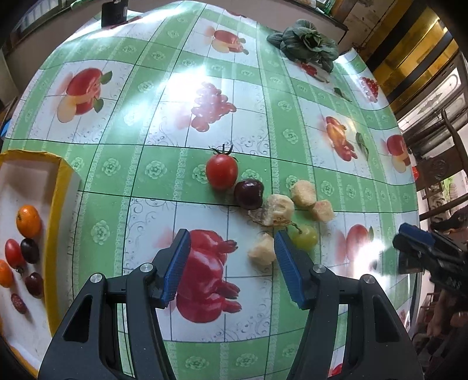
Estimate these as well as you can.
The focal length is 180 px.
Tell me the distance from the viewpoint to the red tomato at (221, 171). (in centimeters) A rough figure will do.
About 16 cm
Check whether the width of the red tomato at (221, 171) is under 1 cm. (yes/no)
No
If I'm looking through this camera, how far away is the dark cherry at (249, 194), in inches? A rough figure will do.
About 6 in
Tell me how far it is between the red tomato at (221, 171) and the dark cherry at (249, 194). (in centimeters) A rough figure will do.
About 3 cm
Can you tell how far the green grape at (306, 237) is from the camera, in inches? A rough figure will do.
About 6 in
